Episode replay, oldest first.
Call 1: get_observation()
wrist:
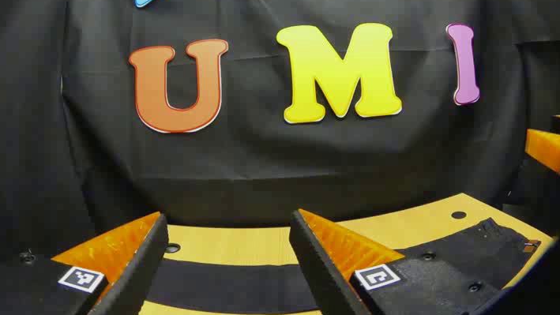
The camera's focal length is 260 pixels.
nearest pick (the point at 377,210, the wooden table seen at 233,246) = wooden table seen at 233,246
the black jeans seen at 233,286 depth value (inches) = 17.0
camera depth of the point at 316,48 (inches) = 23.7
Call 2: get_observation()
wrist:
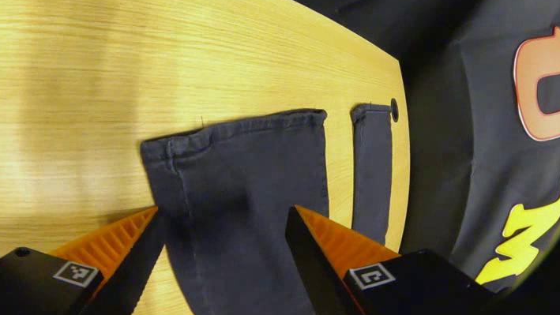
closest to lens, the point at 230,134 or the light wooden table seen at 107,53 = light wooden table seen at 107,53
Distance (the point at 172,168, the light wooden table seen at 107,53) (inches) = 3.6
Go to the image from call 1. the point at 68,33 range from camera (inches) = 20.3
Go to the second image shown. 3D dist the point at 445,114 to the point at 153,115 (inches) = 26.1
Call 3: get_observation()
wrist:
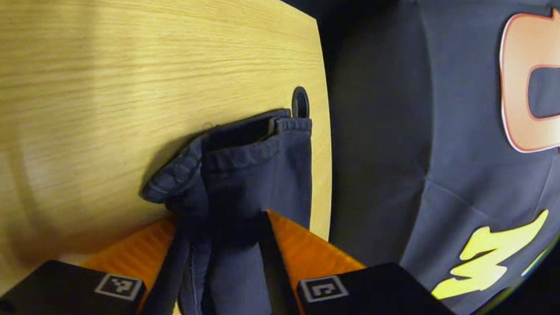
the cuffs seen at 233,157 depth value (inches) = 5.3
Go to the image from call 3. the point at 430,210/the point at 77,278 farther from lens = point at 430,210
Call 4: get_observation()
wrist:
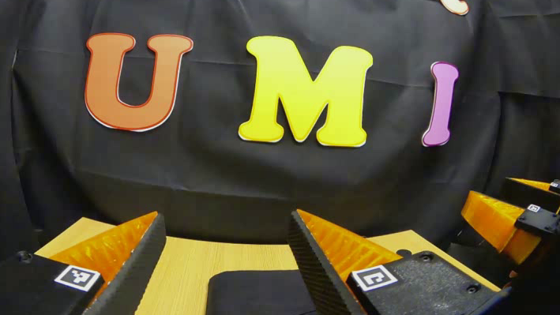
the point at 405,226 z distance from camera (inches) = 27.3
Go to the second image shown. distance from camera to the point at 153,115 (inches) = 5.5
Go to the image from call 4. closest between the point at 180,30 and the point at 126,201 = point at 180,30
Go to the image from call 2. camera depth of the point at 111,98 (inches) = 4.7
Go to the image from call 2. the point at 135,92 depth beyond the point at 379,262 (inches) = 1.7
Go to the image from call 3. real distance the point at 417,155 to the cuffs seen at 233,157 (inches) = 14.6
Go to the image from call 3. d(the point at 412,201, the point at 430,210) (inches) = 1.8
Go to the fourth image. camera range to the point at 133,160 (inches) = 19.9
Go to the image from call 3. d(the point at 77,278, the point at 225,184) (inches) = 3.8
